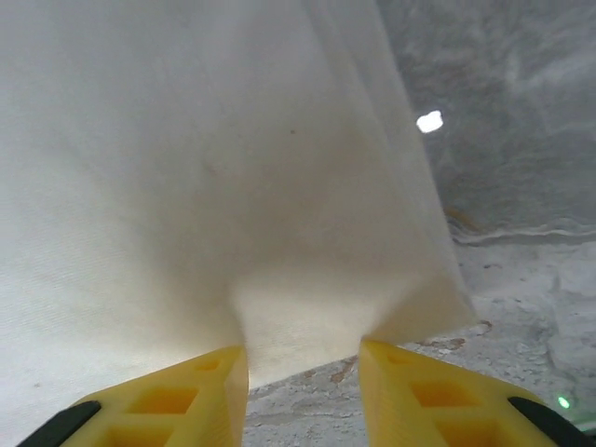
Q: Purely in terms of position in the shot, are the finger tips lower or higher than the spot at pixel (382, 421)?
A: higher
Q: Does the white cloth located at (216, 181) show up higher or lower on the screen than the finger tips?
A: higher
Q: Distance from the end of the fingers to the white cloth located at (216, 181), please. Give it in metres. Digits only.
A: 0.052
